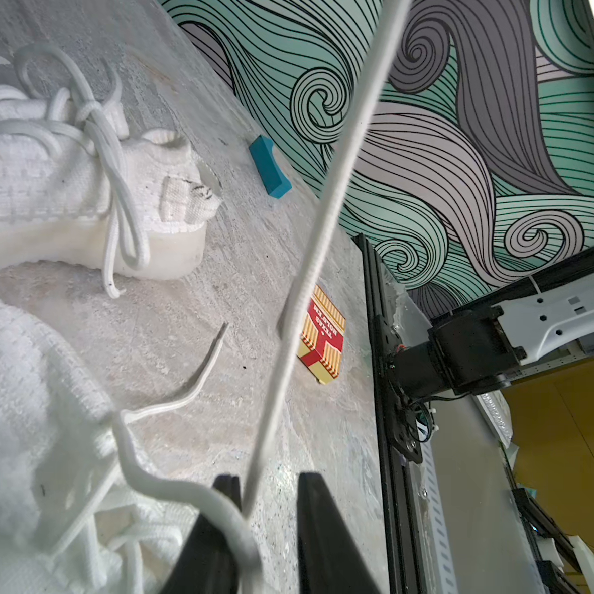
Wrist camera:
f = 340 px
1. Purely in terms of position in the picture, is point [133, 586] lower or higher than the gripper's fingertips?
Lower
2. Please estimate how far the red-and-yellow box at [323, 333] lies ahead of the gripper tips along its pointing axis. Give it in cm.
~24.0 cm
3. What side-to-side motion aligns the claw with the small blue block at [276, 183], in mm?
Right: 11 mm
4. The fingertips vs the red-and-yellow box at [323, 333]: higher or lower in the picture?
Lower
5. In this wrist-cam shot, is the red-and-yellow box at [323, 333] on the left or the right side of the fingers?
Right
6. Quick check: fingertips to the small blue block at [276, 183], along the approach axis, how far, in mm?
~401 mm
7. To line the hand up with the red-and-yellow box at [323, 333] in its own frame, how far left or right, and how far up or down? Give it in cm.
Right: 5.8 cm, then down: 10.4 cm
